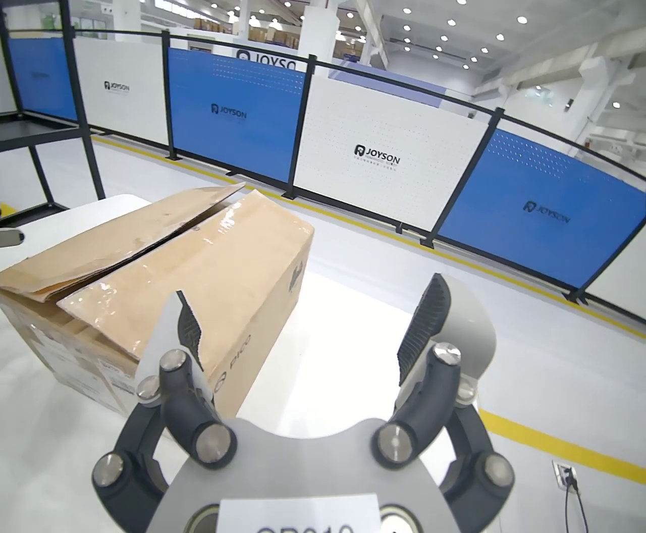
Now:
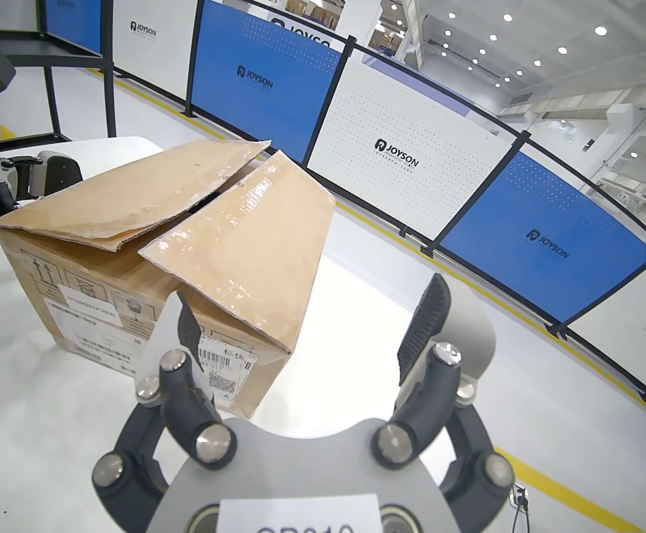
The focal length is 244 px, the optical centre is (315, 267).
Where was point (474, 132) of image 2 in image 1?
[448, 120]
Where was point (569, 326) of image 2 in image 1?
[587, 290]
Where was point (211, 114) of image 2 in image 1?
[195, 153]
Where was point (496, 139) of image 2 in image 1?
[472, 121]
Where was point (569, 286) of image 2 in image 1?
[577, 250]
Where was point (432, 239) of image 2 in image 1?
[430, 230]
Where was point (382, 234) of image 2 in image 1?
[378, 235]
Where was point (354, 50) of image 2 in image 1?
[317, 67]
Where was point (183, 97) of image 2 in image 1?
[166, 142]
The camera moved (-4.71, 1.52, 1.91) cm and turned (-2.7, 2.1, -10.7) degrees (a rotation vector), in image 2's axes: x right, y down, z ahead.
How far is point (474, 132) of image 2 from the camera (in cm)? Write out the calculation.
Match in image 1: (448, 120)
Lens distortion: too large to triangulate
Depth by eye: about 179.1 cm
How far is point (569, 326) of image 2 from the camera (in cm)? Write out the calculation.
Match in image 1: (587, 290)
Lens distortion: too large to triangulate
Depth by eye: about 219.4 cm
